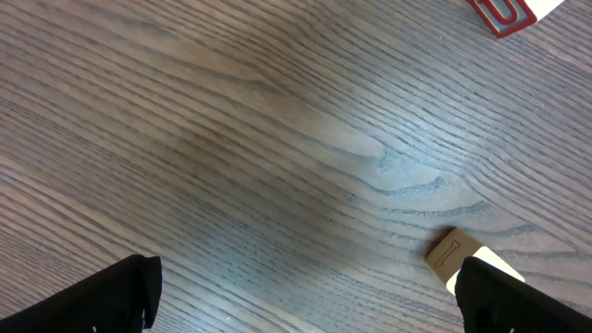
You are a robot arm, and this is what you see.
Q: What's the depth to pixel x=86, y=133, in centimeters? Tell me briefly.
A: Pixel x=86, y=133 appears at a camera distance of 17.9 cm.
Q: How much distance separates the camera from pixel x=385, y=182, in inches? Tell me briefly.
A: Pixel x=385, y=182 sits 6.9 in from the camera.
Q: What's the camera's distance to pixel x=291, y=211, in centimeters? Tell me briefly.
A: Measured from the camera, pixel x=291, y=211 is 18.0 cm away.
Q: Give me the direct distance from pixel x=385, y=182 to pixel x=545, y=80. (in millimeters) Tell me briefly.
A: Pixel x=545, y=80 lies at a distance from pixel x=385, y=182 of about 105 mm.
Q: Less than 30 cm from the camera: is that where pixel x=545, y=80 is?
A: yes
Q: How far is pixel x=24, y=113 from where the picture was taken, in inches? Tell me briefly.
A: The distance from the camera to pixel x=24, y=113 is 7.0 in.
